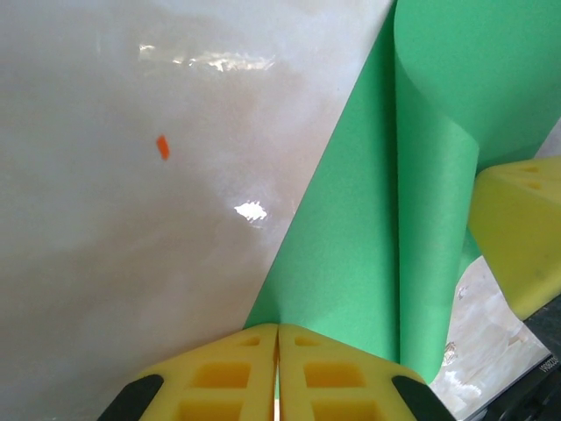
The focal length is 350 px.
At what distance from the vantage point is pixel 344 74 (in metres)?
0.070

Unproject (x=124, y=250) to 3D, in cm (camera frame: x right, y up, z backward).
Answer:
(-2.7, -0.7, -6.1)

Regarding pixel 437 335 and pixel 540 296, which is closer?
pixel 540 296

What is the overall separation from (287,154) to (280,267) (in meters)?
0.028

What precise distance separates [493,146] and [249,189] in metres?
0.084

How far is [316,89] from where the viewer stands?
6.8cm

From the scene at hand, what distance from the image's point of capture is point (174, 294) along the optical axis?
7.1 centimetres

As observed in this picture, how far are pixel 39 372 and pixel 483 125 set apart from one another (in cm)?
12.3

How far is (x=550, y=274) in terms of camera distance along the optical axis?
0.270ft

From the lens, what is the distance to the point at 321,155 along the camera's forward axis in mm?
75

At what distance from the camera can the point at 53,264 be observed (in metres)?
0.055

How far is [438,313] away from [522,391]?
273 mm

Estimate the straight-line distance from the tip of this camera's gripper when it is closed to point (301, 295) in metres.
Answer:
0.015

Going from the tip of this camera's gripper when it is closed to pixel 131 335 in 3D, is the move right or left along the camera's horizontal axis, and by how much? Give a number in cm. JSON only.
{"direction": "left", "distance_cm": 3.0}

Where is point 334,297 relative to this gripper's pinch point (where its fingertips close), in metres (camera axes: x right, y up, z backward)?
(0.016, 0.010, -0.004)

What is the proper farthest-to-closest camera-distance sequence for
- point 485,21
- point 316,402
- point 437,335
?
point 437,335
point 485,21
point 316,402

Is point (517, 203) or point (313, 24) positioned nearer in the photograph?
point (313, 24)

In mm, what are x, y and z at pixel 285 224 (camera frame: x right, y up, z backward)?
(2, -2, -78)

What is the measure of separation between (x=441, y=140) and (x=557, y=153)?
0.347 ft

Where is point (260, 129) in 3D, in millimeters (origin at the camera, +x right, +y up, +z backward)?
(-3, 16, -65)

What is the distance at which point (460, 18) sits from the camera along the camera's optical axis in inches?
3.06

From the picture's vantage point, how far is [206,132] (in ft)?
0.196

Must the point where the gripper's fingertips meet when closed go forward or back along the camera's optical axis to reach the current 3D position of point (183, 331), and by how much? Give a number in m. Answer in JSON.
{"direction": "back", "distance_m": 0.018}

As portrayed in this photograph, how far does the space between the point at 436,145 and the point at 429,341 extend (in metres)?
0.073

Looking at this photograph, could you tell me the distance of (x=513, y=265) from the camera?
91 millimetres

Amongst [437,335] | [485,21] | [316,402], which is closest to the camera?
[316,402]

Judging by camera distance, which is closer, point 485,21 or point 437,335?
point 485,21
